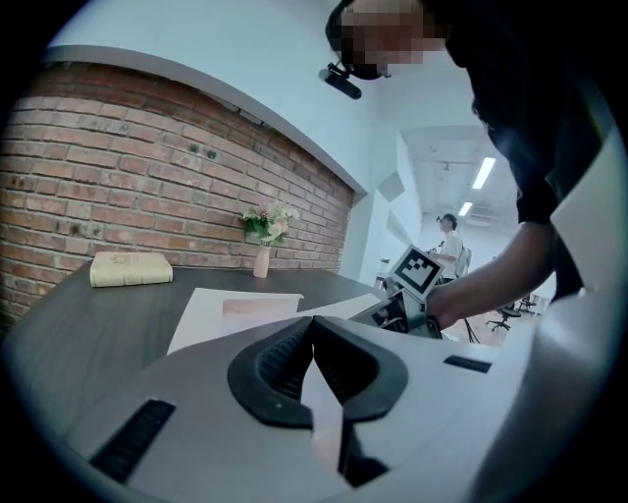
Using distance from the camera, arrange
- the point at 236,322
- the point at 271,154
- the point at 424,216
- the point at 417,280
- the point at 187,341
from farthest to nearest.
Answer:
1. the point at 424,216
2. the point at 271,154
3. the point at 236,322
4. the point at 417,280
5. the point at 187,341

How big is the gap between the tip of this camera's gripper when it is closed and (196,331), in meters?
0.175

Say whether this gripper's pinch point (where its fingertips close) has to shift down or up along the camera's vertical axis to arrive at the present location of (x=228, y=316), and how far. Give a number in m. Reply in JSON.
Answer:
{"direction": "down", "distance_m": 0.079}

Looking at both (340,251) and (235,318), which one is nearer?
(235,318)

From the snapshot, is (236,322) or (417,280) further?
(236,322)

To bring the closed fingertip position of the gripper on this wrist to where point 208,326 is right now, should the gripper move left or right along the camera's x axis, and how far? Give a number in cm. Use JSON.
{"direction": "left", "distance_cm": 15.5}

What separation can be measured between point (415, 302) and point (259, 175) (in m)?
0.723

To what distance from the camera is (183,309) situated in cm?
24.3

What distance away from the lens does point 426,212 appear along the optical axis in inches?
151.49

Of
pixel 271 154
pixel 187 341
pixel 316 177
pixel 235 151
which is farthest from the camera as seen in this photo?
pixel 316 177

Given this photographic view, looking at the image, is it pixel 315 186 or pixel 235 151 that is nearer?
pixel 235 151

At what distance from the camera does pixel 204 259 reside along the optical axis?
519 millimetres

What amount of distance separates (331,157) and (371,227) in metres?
0.649

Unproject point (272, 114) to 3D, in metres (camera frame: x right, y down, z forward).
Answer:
(-0.168, -0.551, 0.480)

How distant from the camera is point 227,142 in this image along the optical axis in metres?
0.485

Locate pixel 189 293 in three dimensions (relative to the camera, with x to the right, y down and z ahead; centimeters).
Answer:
(-32.0, 12.0, 31.1)

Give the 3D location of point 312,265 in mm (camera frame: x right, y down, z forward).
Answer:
(-2, 127, 1009)

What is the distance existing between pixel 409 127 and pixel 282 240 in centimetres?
153.7

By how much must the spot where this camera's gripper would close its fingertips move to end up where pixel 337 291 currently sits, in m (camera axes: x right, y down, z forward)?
(0.099, 0.141, 0.525)

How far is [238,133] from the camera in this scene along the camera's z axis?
1.659 ft

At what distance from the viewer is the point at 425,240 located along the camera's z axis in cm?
381.7

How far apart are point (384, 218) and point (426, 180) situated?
3.026m

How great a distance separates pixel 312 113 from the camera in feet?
1.954

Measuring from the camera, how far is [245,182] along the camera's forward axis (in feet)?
1.926

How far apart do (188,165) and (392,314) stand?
2.387 ft

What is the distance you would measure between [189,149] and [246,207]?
1.087ft

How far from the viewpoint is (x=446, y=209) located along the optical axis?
11.416ft
